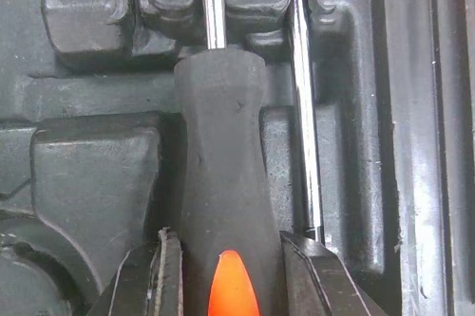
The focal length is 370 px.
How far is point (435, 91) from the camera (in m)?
0.095
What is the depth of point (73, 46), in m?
0.099
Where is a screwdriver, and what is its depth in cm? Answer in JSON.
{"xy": [235, 300], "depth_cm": 7.8}
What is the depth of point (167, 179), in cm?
9.8
